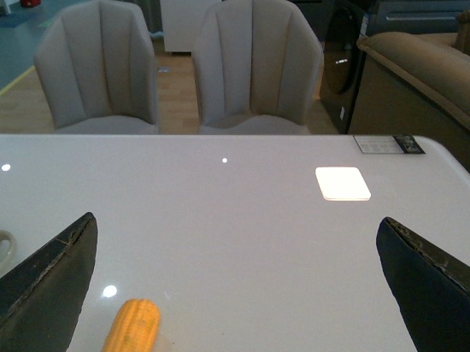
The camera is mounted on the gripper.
Along the gripper's forward direction, how far do the fingertips have left to the corn, in inches? Number only.
=> 5.5
sideways and vertical correction to aim the gripper at the corn, in inches?
=> left by 3.5, down by 10.9
